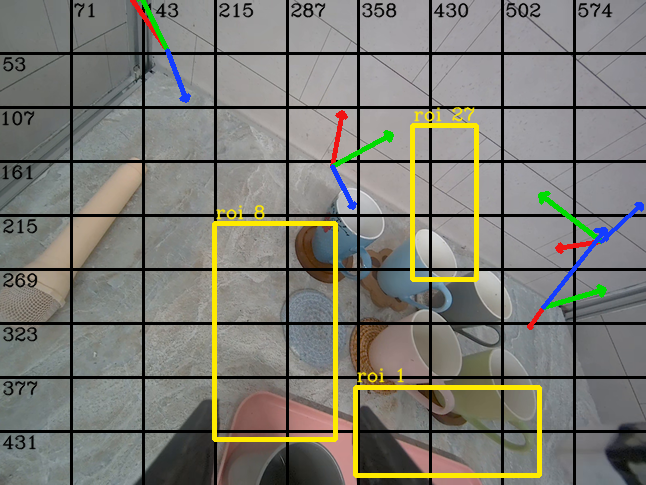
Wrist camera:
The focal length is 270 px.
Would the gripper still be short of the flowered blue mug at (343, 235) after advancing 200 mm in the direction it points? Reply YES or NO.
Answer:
YES
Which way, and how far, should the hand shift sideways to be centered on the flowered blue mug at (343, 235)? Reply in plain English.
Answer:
85 mm to the right to line up with the flowered blue mug at (343, 235).
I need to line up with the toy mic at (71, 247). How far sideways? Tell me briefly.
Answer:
Just about 230 mm to the left.
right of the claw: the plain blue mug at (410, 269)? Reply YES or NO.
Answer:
YES
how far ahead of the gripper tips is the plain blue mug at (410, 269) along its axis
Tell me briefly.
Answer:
The plain blue mug at (410, 269): 304 mm.
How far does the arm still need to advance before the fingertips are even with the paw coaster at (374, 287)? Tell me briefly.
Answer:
About 347 mm along the axis.
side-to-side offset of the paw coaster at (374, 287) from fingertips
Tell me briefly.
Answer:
From here, 162 mm to the right.
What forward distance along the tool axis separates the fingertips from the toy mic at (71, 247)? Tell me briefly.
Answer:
About 212 mm along the axis.
